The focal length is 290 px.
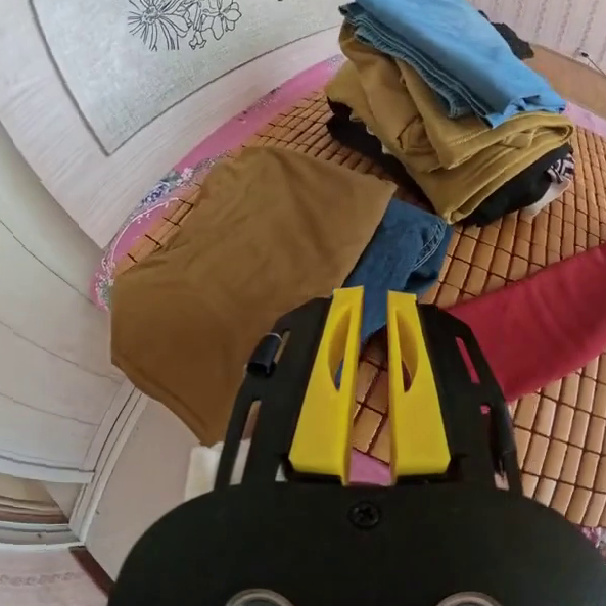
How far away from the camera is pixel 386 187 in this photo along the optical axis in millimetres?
291

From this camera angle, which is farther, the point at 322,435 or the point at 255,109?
the point at 255,109

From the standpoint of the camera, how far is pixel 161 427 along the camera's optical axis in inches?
36.29

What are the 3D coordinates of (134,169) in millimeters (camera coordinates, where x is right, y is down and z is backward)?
(-312, -225, -444)

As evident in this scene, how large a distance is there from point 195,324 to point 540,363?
34.3 centimetres

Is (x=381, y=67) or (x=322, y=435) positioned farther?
(x=381, y=67)

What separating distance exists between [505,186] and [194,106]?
1.823 ft

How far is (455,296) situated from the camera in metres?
0.293

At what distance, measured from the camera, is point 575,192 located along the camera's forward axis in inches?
12.59

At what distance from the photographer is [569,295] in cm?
24.0

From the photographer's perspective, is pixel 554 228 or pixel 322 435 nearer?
pixel 322 435

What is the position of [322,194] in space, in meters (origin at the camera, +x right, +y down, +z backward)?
(0.018, -0.118, -0.303)

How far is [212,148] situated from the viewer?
0.515m

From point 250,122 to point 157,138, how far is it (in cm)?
19.7

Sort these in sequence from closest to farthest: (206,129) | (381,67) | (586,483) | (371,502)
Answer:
(371,502) < (586,483) < (381,67) < (206,129)

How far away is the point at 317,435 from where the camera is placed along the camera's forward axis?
69mm

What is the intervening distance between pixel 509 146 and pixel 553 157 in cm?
9.7

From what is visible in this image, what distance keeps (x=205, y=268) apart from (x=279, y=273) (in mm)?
76

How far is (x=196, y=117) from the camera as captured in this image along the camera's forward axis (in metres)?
0.488

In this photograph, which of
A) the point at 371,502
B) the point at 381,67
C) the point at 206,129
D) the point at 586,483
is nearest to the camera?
the point at 371,502

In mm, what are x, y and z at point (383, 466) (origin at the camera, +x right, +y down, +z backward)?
(69, 156, -241)

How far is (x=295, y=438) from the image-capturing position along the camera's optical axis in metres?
0.069

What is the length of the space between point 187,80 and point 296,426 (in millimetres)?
601
